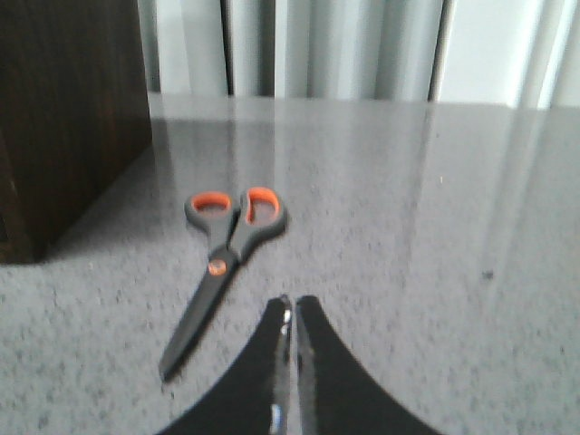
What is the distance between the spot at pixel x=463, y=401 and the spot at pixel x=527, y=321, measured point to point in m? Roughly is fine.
about 0.08 m
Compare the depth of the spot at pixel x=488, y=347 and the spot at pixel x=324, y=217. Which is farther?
the spot at pixel x=324, y=217
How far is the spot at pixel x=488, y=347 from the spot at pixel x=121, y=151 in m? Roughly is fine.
about 0.34 m
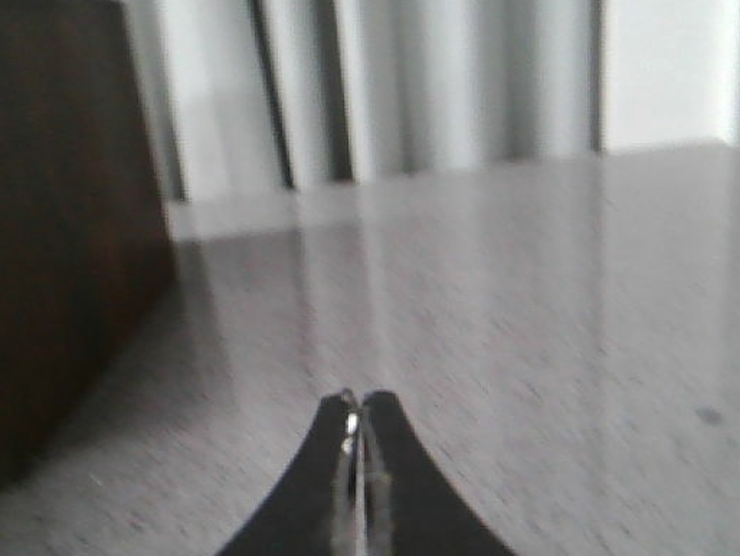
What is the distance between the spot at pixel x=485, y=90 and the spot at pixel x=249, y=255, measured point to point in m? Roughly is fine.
about 0.32 m
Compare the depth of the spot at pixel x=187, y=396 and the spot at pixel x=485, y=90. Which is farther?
the spot at pixel x=485, y=90
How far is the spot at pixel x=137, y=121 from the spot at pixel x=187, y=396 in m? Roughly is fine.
about 0.21 m
